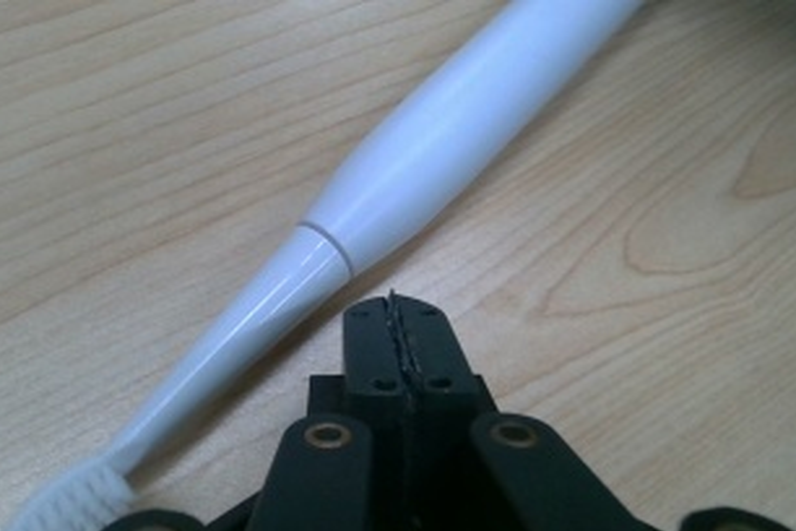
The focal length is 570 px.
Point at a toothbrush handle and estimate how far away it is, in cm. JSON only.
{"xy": [433, 147], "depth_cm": 12.1}
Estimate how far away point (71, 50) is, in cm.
14.3
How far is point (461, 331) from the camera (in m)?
0.128
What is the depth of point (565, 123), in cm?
15.3
